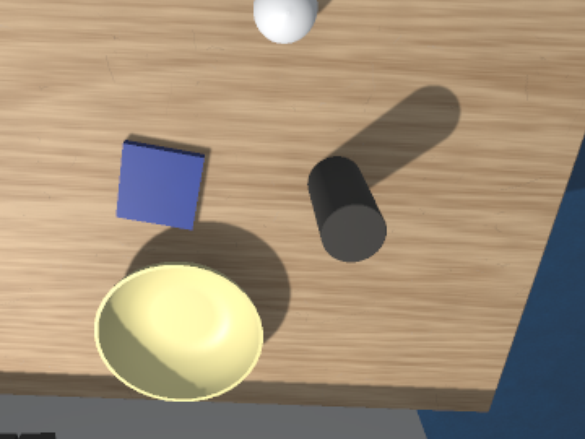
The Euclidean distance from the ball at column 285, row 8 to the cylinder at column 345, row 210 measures 4.9 inches.
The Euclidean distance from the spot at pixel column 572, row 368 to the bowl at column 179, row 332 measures 51.8 inches.
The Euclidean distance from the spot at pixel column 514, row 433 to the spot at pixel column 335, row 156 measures 56.1 inches.
